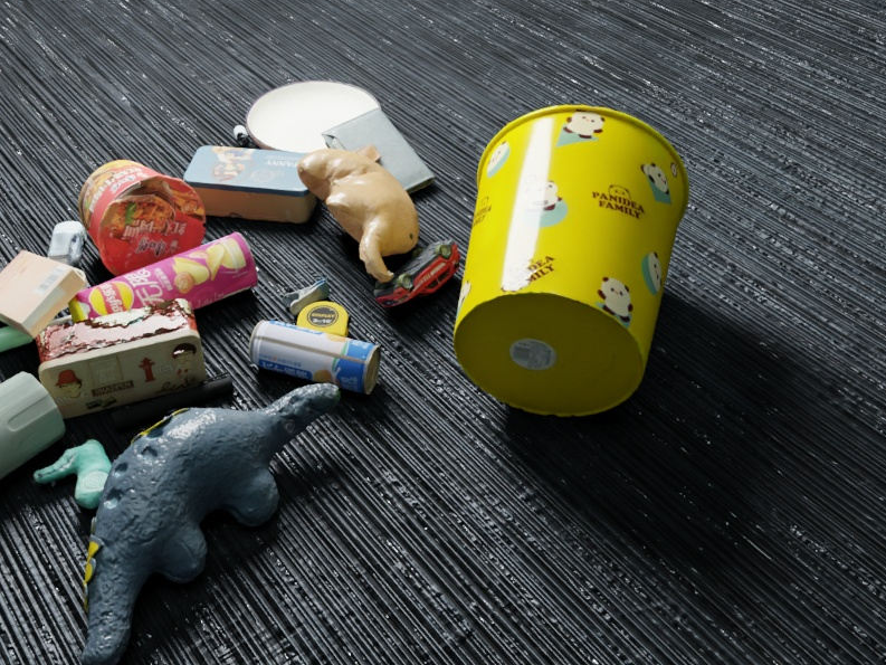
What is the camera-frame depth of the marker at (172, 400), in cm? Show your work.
Edges: (113, 422), (232, 382)
True span parallel to the image plane ≈ 13.2 cm
Span in pixels = √((232 − 113)² + (422 − 382)²) = 126 px
Focal length ≈ 1030 px
Depth = focal length × true span ÷ span in pixels = 1030 × 13.2 ÷ 126 = 107.9 cm
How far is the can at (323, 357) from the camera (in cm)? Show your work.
Edges: (250, 341), (378, 371)
True span parallel to the image plane ≈ 14.0 cm
Span in pixels = √((378 − 250)² + (371 − 341)²) = 131 px
Depth = focal length × true span ÷ span in pixels = 1030 × 14.0 ÷ 131 = 110.1 cm
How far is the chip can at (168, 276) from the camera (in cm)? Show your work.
Edges: (84, 312), (250, 250)
True span parallel to the image plane ≈ 20.3 cm
Span in pixels = √((250 − 84)² + (312 − 250)²) = 177 px
Depth = focal length × true span ÷ span in pixels = 1030 × 20.3 ÷ 177 = 118.1 cm
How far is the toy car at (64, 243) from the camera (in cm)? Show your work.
Edges: (72, 220), (62, 263)
True span parallel to the image plane ≈ 5.5 cm
Span in pixels = √((72 − 62)² + (263 − 220)²) = 44 px
Depth = focal length × true span ÷ span in pixels = 1030 × 5.5 ÷ 44 = 128.8 cm
